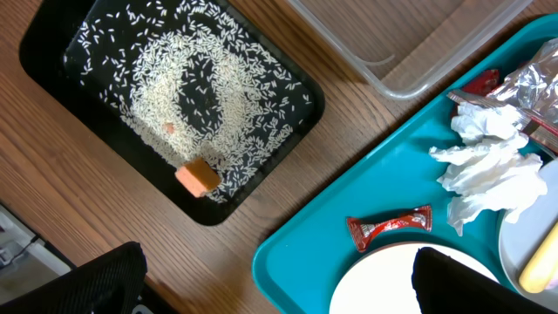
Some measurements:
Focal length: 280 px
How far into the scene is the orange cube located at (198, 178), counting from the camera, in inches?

About 11.3 in

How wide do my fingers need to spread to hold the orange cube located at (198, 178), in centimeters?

About 3.7 cm

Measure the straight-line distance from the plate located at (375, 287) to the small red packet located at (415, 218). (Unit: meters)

About 0.096 m

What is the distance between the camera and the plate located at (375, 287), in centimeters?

About 32.5 cm

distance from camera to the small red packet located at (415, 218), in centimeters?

About 29.7 cm

